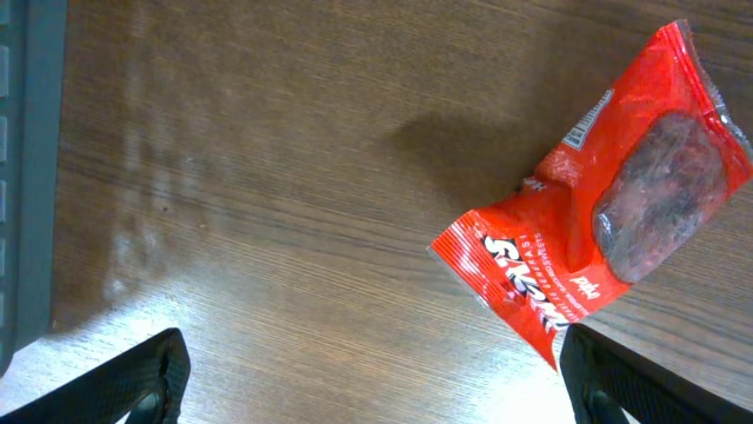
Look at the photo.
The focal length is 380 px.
Question for the scene: gripper goes 3 centimetres ahead in its facing direction — is the red snack packet @ <550, 251> still beyond it? Answer yes or no.
yes

